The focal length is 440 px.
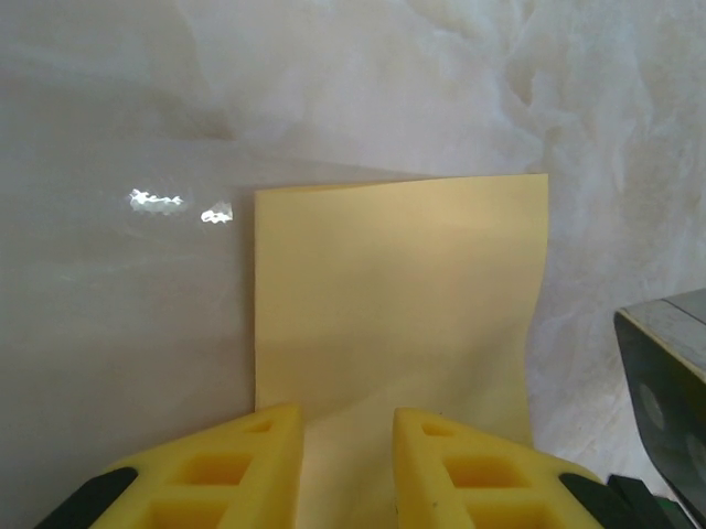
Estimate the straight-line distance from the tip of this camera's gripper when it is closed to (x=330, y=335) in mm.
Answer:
20

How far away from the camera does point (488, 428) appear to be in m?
0.137

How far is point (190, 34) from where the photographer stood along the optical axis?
6.7 cm

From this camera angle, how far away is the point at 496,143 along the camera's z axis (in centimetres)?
11.4

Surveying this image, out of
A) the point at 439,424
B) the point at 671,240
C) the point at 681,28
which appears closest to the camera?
the point at 439,424

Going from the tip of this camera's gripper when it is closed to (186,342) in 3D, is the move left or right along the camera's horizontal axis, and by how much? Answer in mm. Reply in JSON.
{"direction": "left", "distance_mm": 29}

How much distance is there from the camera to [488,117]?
0.110m

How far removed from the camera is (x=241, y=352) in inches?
3.32

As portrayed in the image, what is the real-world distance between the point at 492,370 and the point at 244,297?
86 millimetres

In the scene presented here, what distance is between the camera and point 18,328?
63 mm

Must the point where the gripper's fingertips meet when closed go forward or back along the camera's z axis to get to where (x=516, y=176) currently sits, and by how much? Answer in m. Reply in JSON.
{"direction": "forward", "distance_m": 0.028}

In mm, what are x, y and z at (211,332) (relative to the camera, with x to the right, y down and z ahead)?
(-25, 12, 80)

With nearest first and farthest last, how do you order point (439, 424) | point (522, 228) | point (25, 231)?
1. point (25, 231)
2. point (439, 424)
3. point (522, 228)

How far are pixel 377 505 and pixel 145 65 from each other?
0.369 ft

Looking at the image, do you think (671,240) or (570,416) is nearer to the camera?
(570,416)

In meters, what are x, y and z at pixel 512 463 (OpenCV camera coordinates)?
(0.026, 0.031, 0.067)

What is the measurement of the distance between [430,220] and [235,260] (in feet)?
0.161

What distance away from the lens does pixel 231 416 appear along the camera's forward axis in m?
0.086

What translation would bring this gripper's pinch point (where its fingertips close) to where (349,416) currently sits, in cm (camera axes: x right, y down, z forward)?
(0.0, 0.0, 0.8)

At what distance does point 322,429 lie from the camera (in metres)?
0.098

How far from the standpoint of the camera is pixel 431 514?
57mm

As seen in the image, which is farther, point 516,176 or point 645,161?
point 645,161

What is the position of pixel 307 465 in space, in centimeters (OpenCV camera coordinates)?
(-0.9, 4.5, 9.8)

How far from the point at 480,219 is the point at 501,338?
0.131ft

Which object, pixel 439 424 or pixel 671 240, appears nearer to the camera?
pixel 439 424

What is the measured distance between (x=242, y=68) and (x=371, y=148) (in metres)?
0.031

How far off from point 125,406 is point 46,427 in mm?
11
